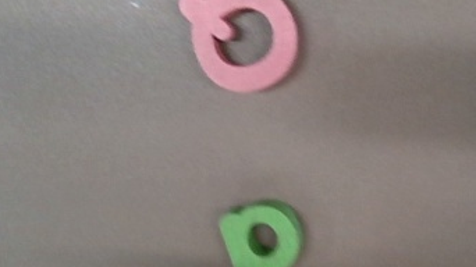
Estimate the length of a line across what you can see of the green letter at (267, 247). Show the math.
Real span: about 2.6 cm
Edges: (231, 261), (303, 235)
Span in the image = sqrt((303 - 231)^2 + (261 - 235)^2) = 77 px
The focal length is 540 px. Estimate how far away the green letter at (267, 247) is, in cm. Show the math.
Depth = focal length * real span / span in the image = 540 * 2.6 / 77 = 18.2 cm
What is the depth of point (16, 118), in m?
0.187
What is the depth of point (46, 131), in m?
0.187
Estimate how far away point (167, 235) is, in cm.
19.0
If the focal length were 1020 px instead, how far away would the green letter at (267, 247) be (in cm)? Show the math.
Depth = focal length * real span / span in the image = 1020 * 2.6 / 77 = 34.4 cm
